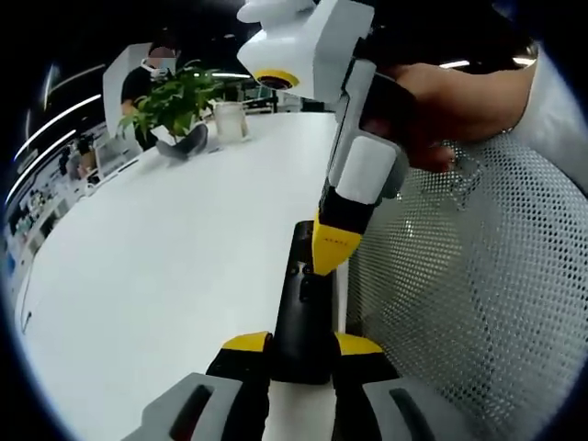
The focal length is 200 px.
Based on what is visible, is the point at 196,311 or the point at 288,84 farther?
the point at 196,311

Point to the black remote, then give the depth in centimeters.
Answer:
(301,304), 11.9 centimeters

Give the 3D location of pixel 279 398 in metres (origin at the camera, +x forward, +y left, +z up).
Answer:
(0.091, 0.015, -0.103)

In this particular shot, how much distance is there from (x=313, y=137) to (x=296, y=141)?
3.02 inches

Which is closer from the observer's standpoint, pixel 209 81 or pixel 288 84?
pixel 288 84

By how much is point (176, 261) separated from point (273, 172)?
0.228 meters

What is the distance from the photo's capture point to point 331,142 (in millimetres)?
493

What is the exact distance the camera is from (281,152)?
42.3cm

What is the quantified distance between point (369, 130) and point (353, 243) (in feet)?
0.199

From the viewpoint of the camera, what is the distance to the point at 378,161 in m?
0.076

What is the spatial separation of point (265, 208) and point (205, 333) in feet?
0.555

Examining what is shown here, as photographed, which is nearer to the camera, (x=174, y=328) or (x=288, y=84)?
(x=288, y=84)

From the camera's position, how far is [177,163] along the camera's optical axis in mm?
439

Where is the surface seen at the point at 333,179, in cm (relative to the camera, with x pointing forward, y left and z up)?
(8.8, -1.4, 2.6)

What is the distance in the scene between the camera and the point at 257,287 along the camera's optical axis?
0.159m

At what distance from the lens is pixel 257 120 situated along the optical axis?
35.53 inches

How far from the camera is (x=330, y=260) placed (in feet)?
0.379

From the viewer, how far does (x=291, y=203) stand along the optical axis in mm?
254
